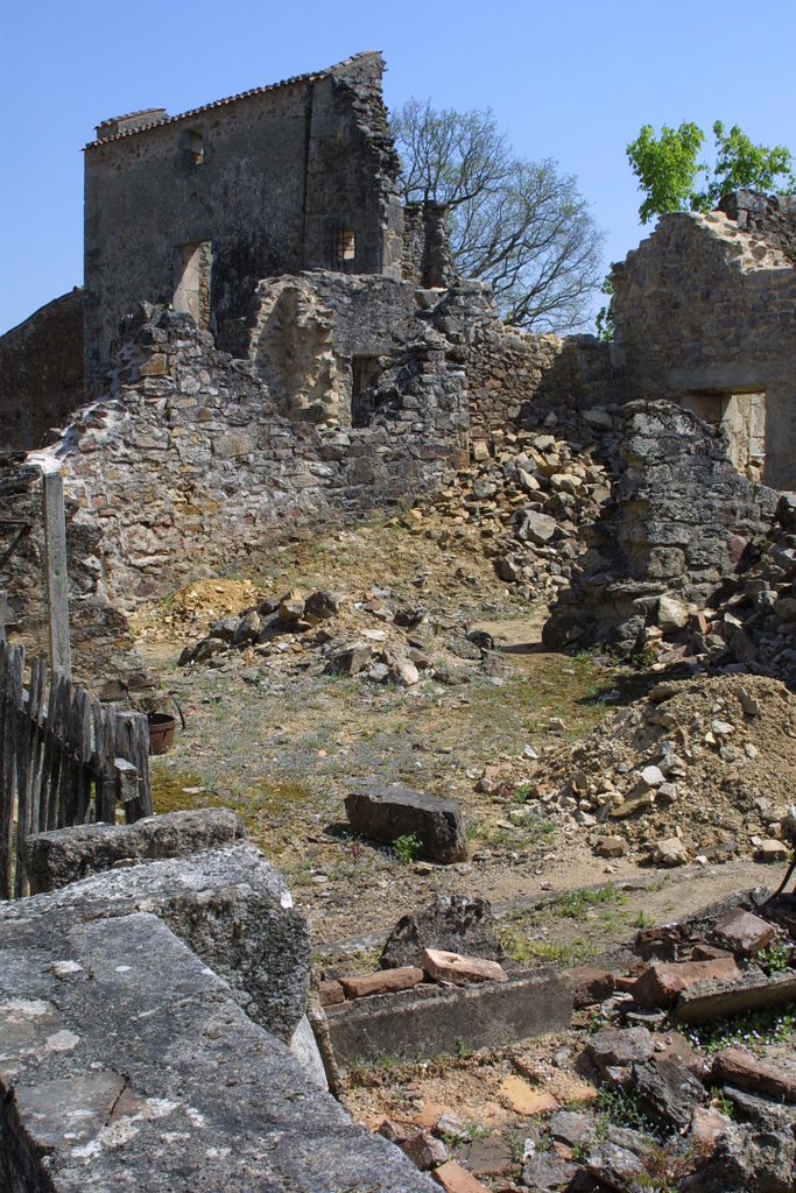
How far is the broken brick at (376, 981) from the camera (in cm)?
446.1
